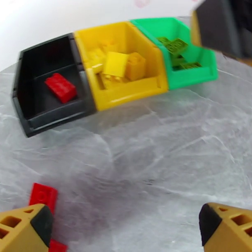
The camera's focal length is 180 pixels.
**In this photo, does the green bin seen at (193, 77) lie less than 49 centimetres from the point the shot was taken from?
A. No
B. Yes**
B

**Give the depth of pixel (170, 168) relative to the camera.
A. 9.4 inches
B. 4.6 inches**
A

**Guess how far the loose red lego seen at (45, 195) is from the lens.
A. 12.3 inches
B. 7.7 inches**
B

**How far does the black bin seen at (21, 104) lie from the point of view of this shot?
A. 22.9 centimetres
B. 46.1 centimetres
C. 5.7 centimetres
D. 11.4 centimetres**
A

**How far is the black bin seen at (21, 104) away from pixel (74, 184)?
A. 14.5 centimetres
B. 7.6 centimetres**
A

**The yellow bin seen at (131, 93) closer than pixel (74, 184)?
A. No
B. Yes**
A

